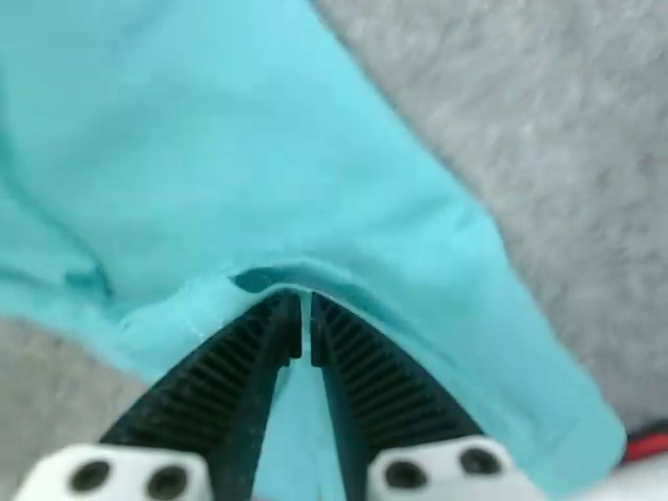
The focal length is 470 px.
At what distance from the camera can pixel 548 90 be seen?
5.25 inches

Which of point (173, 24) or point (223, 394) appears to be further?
point (173, 24)

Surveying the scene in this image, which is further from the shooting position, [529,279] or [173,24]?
[529,279]

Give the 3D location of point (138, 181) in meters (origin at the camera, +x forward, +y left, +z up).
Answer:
(0.138, 0.055, 0.018)

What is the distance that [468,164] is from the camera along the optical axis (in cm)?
14.1

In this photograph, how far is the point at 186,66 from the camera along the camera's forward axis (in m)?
0.127

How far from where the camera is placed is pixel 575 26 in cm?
12.7

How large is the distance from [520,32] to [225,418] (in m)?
0.120

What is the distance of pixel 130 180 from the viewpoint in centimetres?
13.7

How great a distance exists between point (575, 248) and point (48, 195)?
162mm

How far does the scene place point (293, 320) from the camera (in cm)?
12.7

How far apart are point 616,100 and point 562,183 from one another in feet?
0.087

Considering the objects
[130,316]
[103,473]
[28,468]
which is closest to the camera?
[103,473]

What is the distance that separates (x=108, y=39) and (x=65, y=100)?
0.021m

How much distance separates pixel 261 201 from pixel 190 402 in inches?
2.57

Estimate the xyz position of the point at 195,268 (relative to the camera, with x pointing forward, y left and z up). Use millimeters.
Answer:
(148, 41, -8)

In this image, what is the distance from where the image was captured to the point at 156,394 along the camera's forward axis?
0.092m

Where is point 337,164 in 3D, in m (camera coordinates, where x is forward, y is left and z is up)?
(0.135, -0.003, 0.023)

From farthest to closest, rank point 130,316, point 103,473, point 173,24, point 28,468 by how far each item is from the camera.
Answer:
1. point 28,468
2. point 130,316
3. point 173,24
4. point 103,473

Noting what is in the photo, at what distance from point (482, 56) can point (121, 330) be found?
5.27 inches

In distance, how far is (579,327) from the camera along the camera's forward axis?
0.537 feet

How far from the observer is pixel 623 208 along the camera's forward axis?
0.483ft

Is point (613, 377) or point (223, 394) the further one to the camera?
point (613, 377)
